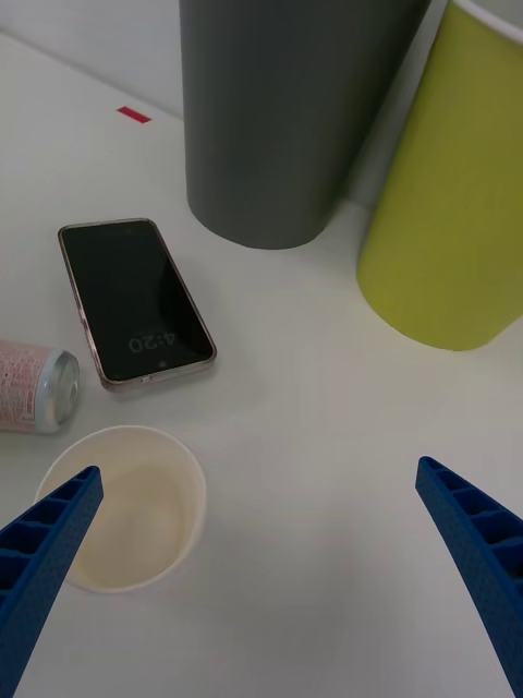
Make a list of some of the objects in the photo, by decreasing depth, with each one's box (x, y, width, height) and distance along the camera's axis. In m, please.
yellow-green cup: [357, 0, 166, 350], 0.323 m
dark gray cup: [180, 0, 249, 249], 0.304 m
black smartphone: [59, 219, 158, 171], 0.301 m
white paper cup: [35, 426, 171, 167], 0.258 m
pink aluminum can: [0, 340, 80, 93], 0.243 m

